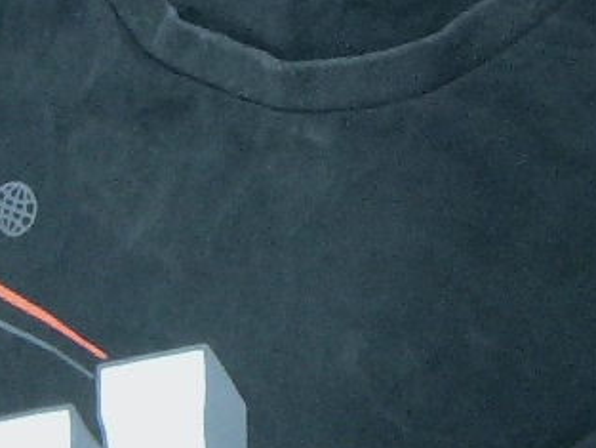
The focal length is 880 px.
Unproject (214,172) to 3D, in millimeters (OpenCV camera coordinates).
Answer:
(-25, -16, 276)

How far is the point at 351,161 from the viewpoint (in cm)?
25.7

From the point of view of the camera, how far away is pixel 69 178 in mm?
298

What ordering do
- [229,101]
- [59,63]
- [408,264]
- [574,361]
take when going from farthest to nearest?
1. [59,63]
2. [229,101]
3. [408,264]
4. [574,361]

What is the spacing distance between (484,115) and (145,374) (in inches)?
5.22

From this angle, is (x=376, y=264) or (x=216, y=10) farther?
(x=216, y=10)

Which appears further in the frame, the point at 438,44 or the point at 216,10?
the point at 216,10

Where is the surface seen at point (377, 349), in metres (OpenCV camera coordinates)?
(0.023, 0.036, 0.254)

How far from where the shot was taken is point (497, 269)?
0.778ft

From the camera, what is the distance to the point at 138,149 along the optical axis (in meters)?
0.287

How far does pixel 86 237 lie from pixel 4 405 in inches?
2.46

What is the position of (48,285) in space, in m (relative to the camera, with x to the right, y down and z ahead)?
(-0.079, 0.019, 0.302)

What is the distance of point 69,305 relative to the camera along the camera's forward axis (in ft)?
0.981

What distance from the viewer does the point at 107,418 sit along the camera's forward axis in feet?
0.963

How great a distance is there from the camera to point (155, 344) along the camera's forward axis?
0.287 m

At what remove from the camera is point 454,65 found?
24.1 cm

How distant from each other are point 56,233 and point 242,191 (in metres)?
0.068

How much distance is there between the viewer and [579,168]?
0.758 ft

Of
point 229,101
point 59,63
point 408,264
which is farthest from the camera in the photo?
point 59,63

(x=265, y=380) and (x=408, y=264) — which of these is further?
(x=265, y=380)

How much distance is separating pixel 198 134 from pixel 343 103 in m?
0.049

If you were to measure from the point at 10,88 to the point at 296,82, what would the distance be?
0.104 m
